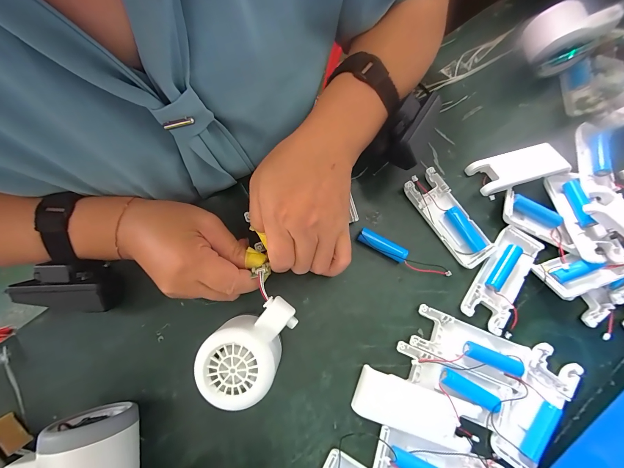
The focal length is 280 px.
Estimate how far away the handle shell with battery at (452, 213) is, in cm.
29.0
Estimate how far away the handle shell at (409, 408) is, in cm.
24.3
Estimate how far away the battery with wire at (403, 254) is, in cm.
28.0
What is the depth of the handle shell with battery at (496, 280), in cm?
27.6
